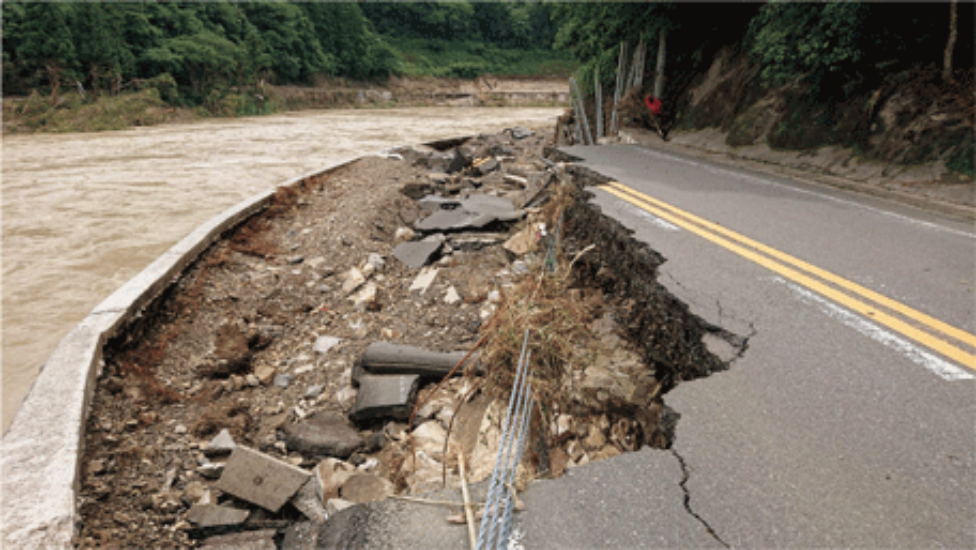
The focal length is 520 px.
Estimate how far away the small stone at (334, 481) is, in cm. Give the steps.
Opposite edges: (326, 458), (325, 501)
Actual size ≈ 27.0 cm
Size in pixels = √((326 − 325)² + (501 − 458)²) = 43 px
Depth = focal length × actual size / size in pixels = 520 × 27.0 / 43 = 326.5 cm
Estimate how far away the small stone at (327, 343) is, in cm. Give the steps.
Opposite edges: (314, 351), (337, 337)
Actual size ≈ 26.6 cm
Size in pixels = √((337 − 314)² + (351 − 337)²) = 27 px
Depth = focal length × actual size / size in pixels = 520 × 26.6 / 27 = 512.3 cm
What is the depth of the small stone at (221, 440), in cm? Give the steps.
Opposite edges: (206, 454), (230, 432)
Actual size ≈ 22.9 cm
Size in pixels = √((230 − 206)² + (454 − 432)²) = 33 px
Depth = focal length × actual size / size in pixels = 520 × 22.9 / 33 = 360.8 cm
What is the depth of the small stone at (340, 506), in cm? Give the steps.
Opposite edges: (328, 514), (354, 502)
Actual size ≈ 16.9 cm
Size in pixels = √((354 − 328)² + (514 − 502)²) = 29 px
Depth = focal length × actual size / size in pixels = 520 × 16.9 / 29 = 303.0 cm
